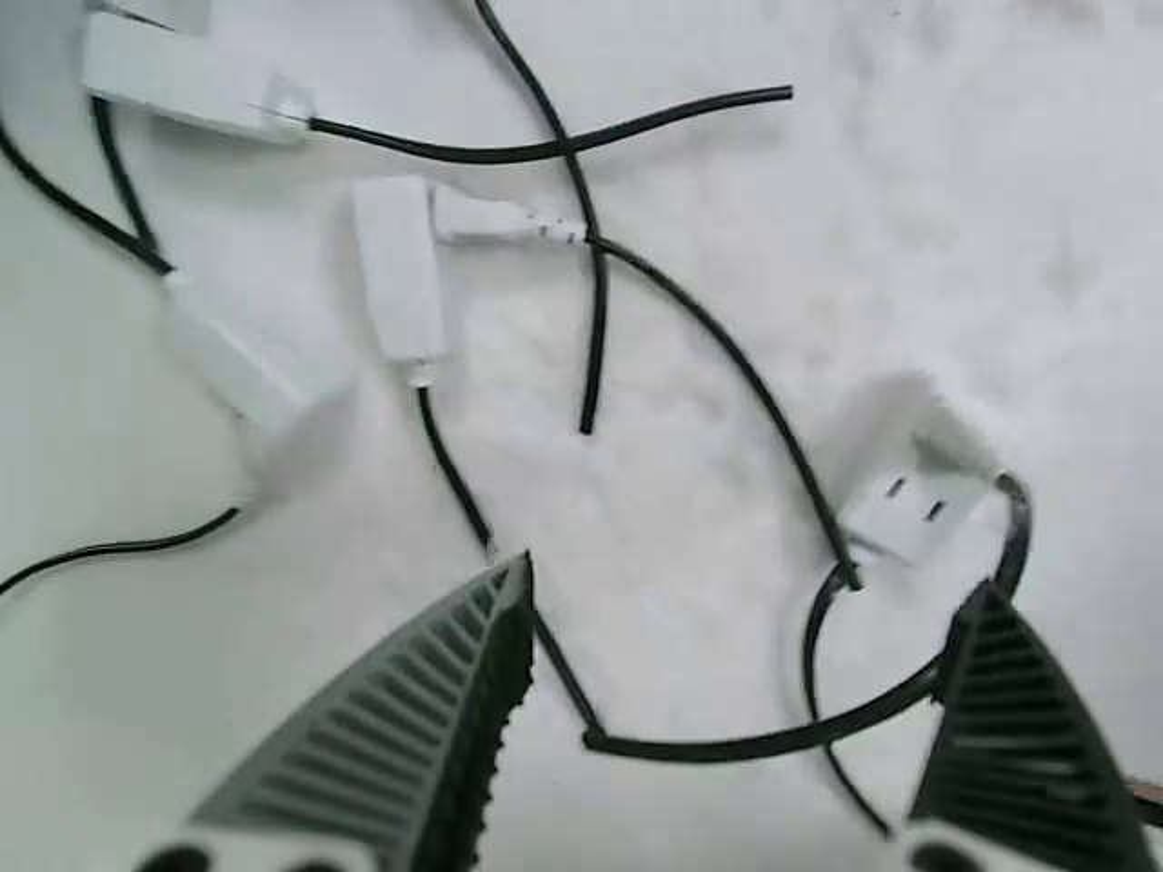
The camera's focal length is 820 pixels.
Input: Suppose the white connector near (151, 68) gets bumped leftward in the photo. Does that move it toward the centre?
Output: No
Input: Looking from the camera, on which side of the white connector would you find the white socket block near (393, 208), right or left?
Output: Right
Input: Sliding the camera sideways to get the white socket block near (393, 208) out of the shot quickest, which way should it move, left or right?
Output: Right
